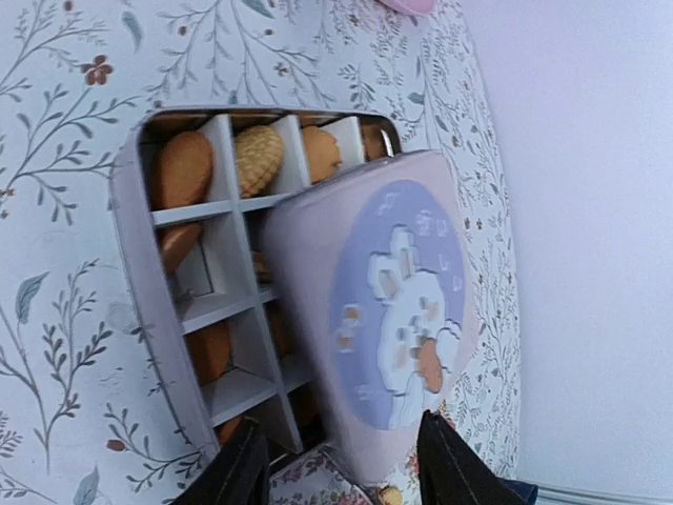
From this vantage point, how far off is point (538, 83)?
47.4 cm

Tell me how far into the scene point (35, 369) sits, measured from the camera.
12.4 cm

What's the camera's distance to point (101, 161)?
15.5 cm

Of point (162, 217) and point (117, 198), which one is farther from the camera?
point (117, 198)

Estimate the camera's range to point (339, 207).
17.7 cm

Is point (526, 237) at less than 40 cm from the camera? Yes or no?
no

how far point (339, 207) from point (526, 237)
49.5 cm

